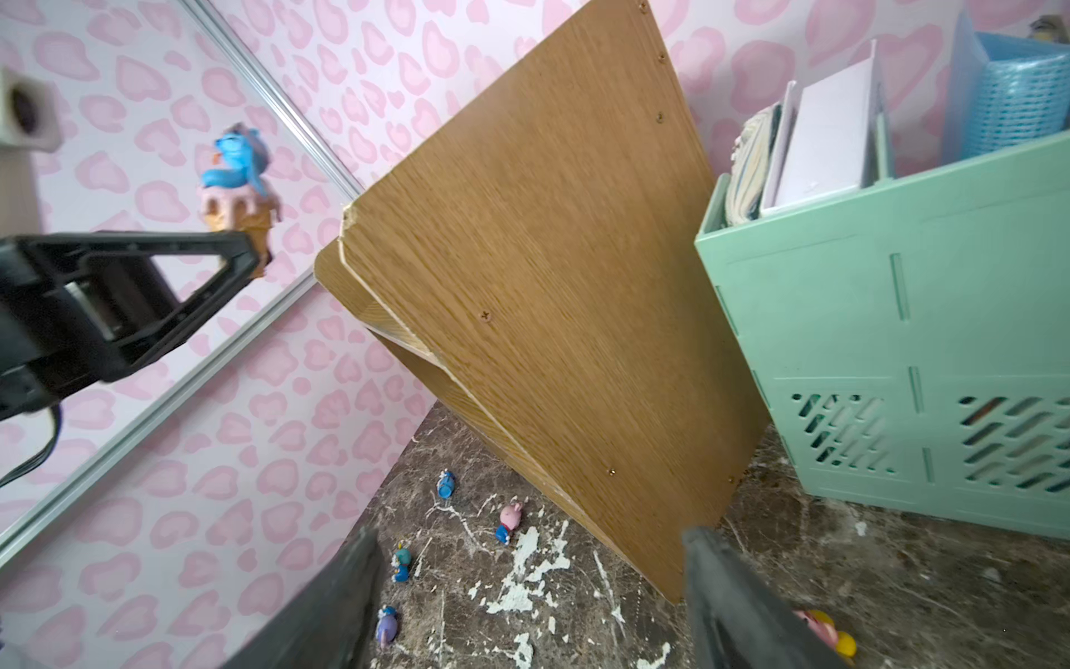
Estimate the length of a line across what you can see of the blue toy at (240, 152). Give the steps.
True span ~ 3.3 cm
Endpoints: (234, 188), (245, 128)
Span in the image = sqrt((245 - 234)**2 + (188 - 128)**2) = 61 px
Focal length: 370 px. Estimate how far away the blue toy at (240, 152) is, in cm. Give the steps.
Distance = focal length * true span / span in the image = 370 * 3.3 / 61 = 20.0 cm
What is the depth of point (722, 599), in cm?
7.6
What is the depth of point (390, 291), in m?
0.191
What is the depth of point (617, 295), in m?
0.270
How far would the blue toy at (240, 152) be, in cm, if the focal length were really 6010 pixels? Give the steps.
Distance = focal length * true span / span in the image = 6010 * 3.3 / 61 = 325.1 cm
